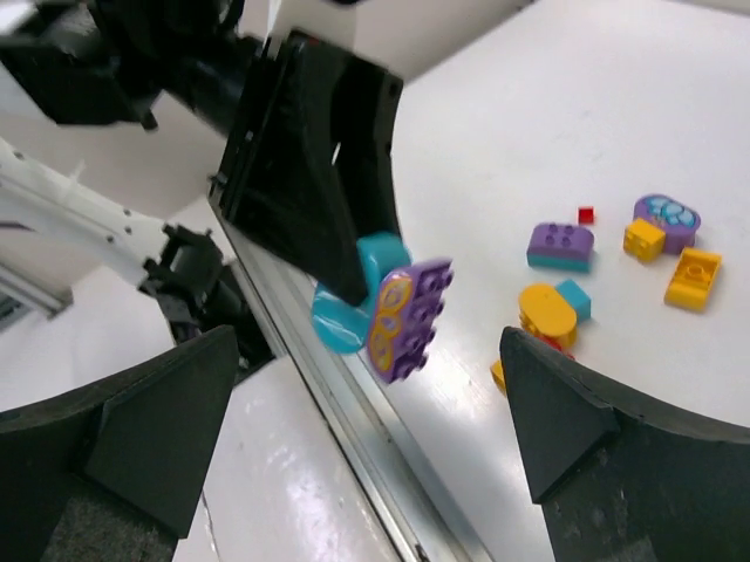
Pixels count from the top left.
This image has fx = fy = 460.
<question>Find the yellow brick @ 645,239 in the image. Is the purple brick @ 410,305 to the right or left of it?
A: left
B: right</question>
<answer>A</answer>
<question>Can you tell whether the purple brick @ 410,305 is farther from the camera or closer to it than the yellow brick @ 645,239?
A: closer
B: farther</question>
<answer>A</answer>
